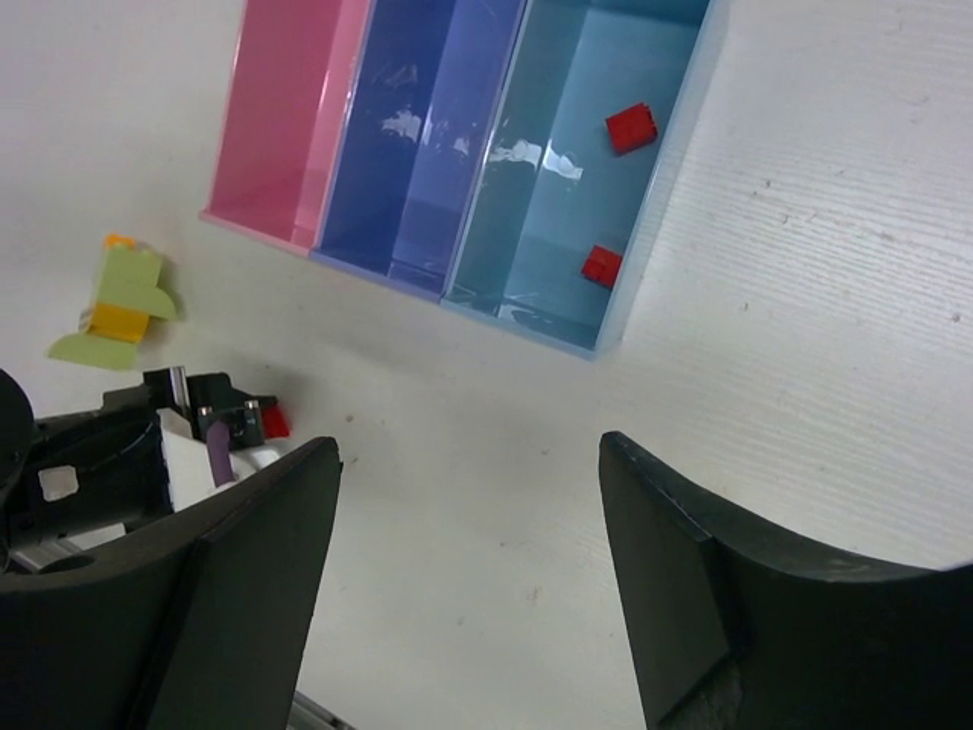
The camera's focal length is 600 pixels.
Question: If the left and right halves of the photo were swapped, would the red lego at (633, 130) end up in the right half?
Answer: No

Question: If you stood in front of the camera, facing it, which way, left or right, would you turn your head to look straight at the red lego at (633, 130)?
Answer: Left

